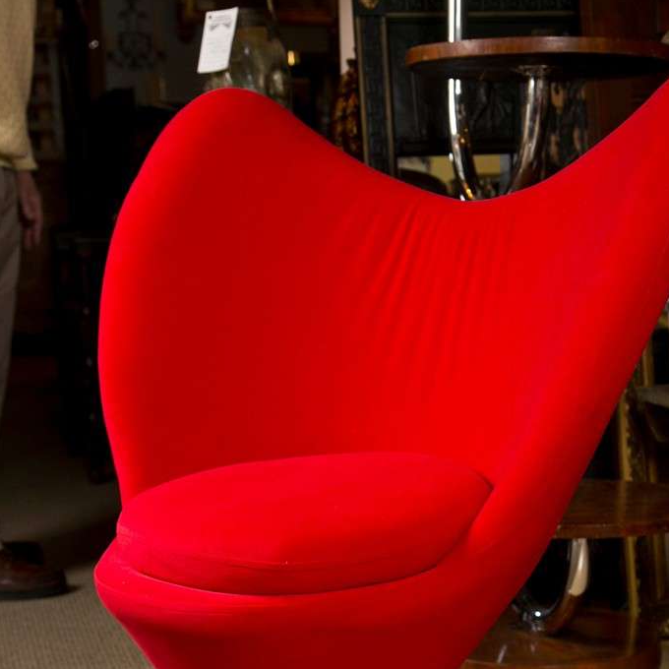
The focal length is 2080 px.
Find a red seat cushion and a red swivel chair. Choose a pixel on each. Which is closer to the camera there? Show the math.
Red seat cushion: pixel (301, 521), depth ≈ 207.5 cm
Red swivel chair: pixel (360, 457), depth ≈ 230.4 cm
Compare the depths: 207.5 < 230.4
Closer: red seat cushion
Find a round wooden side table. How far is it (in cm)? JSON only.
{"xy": [597, 504], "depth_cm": 305.6}
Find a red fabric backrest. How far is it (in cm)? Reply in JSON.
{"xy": [394, 293], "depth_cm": 244.3}
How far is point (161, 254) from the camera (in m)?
2.355
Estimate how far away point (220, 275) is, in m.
2.390
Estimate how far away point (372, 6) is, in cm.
336.9
